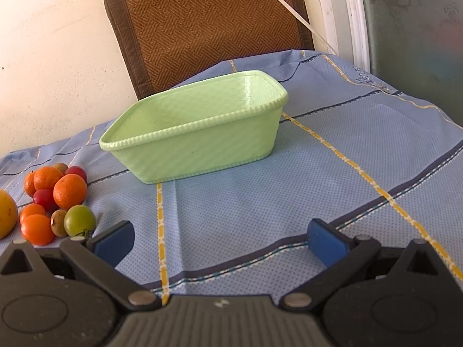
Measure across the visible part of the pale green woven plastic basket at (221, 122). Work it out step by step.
Actual span ≈ 14.9 cm
Edges: (107, 151), (282, 107)
Apparent span = √((282 - 107)² + (151 - 107)²) = 180 px
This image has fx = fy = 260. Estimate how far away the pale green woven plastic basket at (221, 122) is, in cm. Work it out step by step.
Distance = focal length · actual span / apparent span = 260 · 14.9 / 180 = 21.5 cm
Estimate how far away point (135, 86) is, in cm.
48.3
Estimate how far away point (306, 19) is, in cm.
48.7
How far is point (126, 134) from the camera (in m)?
0.278
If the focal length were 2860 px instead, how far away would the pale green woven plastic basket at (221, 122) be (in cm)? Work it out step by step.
Distance = focal length · actual span / apparent span = 2860 · 14.9 / 180 = 236.7 cm
